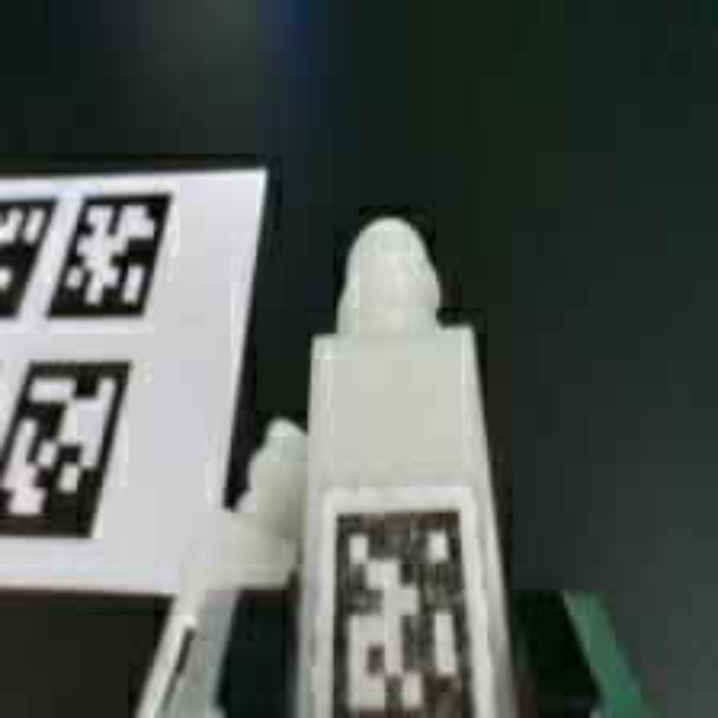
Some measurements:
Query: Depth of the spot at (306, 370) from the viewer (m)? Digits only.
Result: 0.204
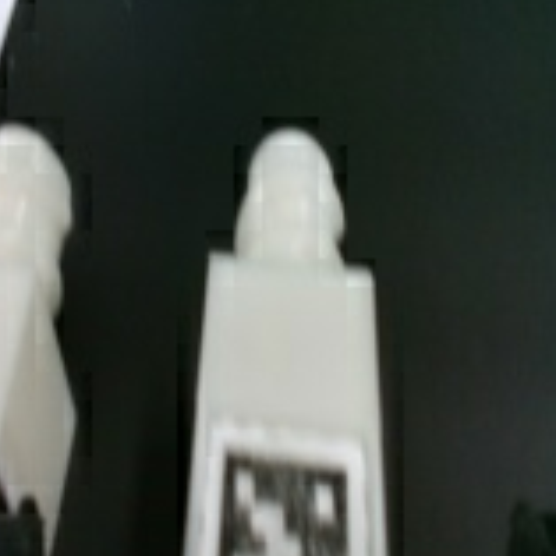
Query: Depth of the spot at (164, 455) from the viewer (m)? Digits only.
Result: 0.121
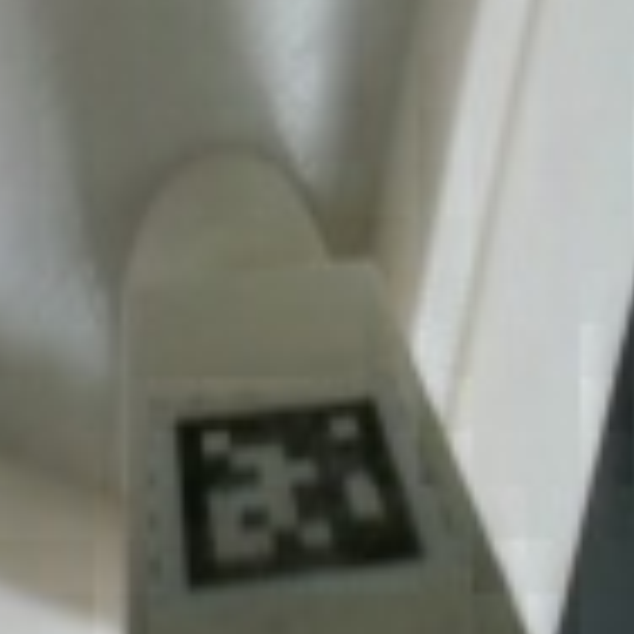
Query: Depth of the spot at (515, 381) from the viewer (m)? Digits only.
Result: 0.144
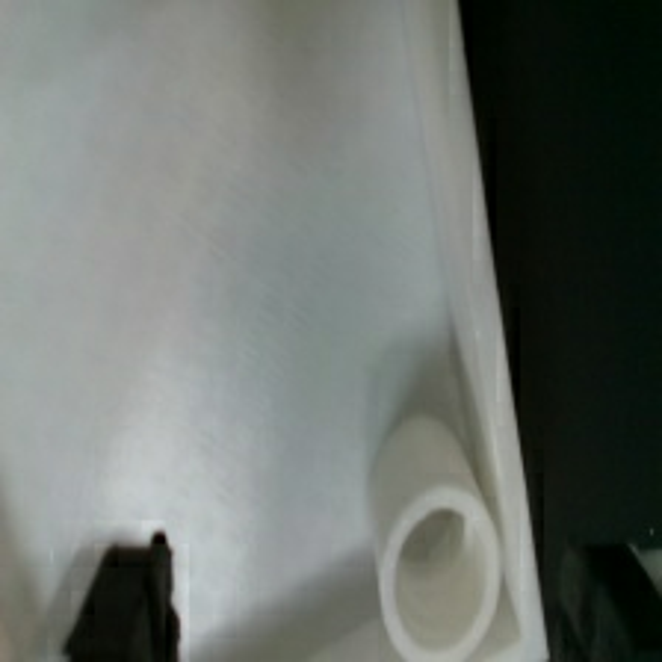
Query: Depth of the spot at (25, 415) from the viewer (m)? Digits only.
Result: 0.139
